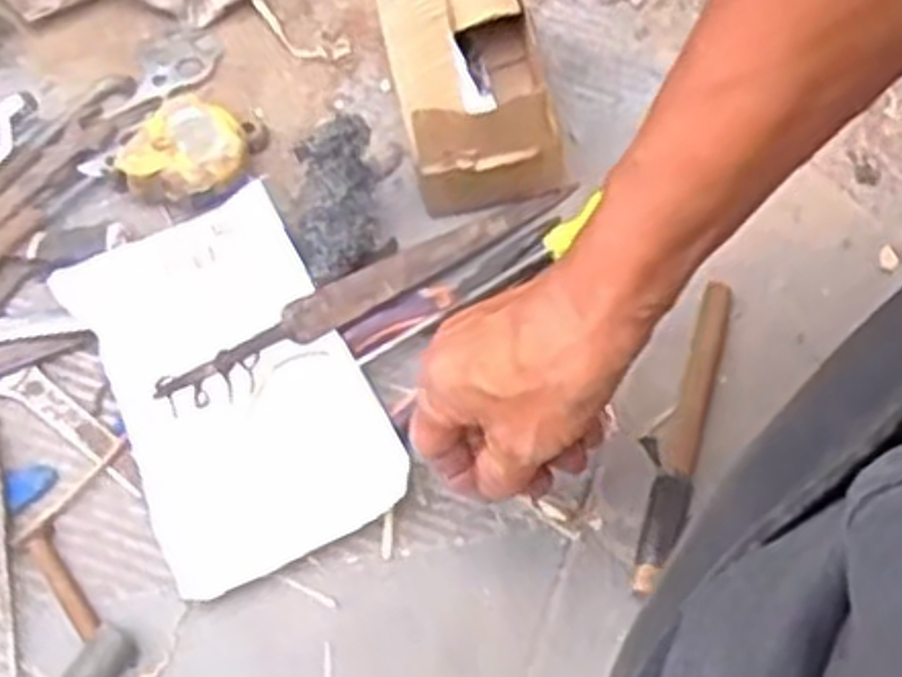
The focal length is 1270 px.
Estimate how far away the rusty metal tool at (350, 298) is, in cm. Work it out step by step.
Edges: (156, 399), (602, 189)
Actual size across the line of sight: about 26.2 cm
Size in pixels = sqrt((602 - 156)^2 + (399 - 189)^2) = 493 px
Depth = focal length * actual size / size in pixels = 1270 * 26.2 / 493 = 67.5 cm
